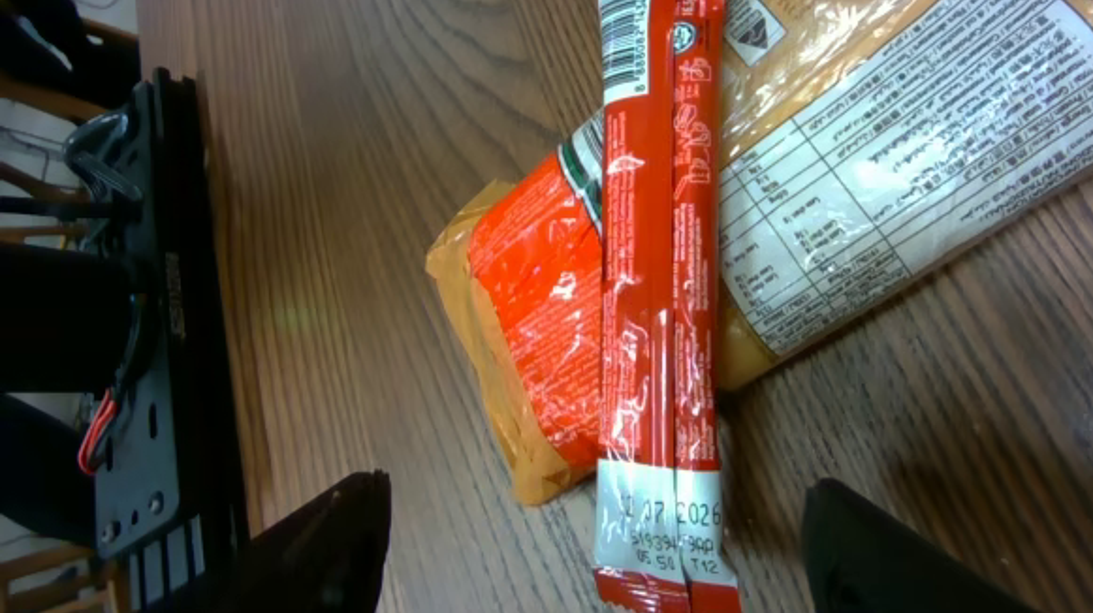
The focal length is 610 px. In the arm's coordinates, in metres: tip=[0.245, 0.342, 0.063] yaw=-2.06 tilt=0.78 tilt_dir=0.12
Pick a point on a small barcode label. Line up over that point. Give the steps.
Small barcode label: pixel (625, 2)
Going straight down, the gripper lands at: (679, 481)
Error right in the image ≈ -0.010 m
Error up in the image ≈ 0.109 m
Image right, in the arm's axes = (cos(yaw), sin(yaw)) = (cos(-2.06), sin(-2.06)) = (-0.470, -0.883)
Image up, in the arm's axes = (-sin(yaw), cos(yaw)) = (0.883, -0.470)
Move = error right * image right + error up * image up = -0.010 * (-0.470, -0.883) + 0.109 * (0.883, -0.470) = (0.101, -0.042) m
Target = tip + move = (0.245, 0.342) + (0.101, -0.042) = (0.346, 0.300) m
Length of the move = sqrt(0.101^2 + (-0.042)^2) = 0.109 m
Already lined up (within 0.02 m)? 0.109 >= 0.02, so no
